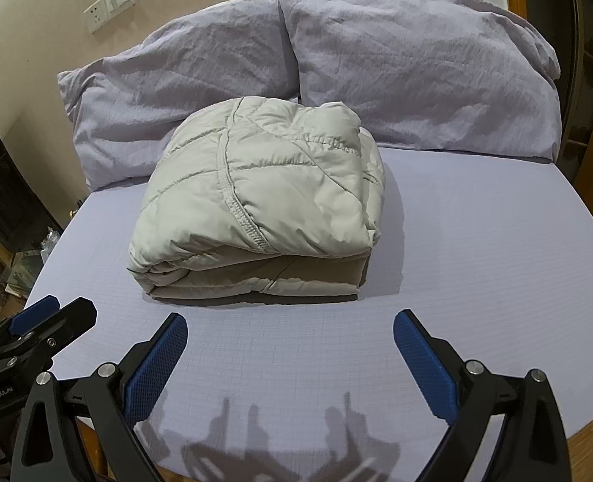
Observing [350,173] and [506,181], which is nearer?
[350,173]

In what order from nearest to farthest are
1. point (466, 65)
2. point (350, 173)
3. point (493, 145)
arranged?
point (350, 173)
point (466, 65)
point (493, 145)

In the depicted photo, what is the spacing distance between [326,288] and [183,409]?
0.578ft

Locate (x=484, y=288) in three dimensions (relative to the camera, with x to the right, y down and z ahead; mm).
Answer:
(192, 49, 215)

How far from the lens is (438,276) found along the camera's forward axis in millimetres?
239

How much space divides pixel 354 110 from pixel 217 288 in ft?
1.161

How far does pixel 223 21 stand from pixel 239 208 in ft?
1.281

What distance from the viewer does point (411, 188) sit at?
336mm

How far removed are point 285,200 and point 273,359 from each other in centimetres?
13.7

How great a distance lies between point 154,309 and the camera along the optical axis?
10.79 inches

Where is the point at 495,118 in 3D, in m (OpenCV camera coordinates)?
(0.352, -0.217, 0.326)

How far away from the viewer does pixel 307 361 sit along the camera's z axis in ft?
0.682

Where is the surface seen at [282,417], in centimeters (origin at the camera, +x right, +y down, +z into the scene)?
(-1.1, 14.2, 17.7)

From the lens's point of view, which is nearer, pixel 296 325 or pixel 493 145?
pixel 296 325

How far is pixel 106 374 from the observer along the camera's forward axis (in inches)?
2.34

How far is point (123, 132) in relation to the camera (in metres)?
0.443

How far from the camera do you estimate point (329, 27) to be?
0.315 meters

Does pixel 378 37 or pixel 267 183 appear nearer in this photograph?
pixel 267 183

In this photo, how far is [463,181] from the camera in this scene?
332 millimetres

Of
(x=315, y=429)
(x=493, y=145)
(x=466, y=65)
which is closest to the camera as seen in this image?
(x=315, y=429)

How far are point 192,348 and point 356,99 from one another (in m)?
0.426

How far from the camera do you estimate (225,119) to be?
0.297 m

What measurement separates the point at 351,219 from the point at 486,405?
166 mm
